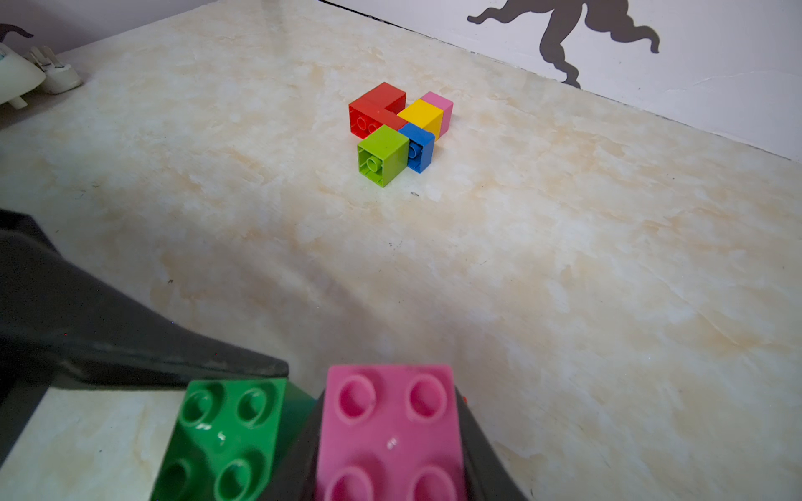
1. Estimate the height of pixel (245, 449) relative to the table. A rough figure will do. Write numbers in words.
ten centimetres
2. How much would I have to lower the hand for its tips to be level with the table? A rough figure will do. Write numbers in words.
nine centimetres
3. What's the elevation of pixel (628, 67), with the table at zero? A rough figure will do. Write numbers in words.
two centimetres
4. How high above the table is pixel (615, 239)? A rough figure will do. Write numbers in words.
zero centimetres
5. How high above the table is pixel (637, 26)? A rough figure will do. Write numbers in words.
six centimetres
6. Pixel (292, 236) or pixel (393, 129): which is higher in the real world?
pixel (393, 129)
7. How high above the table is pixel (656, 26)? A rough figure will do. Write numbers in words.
six centimetres
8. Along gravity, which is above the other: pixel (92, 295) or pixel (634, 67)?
pixel (92, 295)
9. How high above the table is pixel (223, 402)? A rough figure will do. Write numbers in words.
ten centimetres
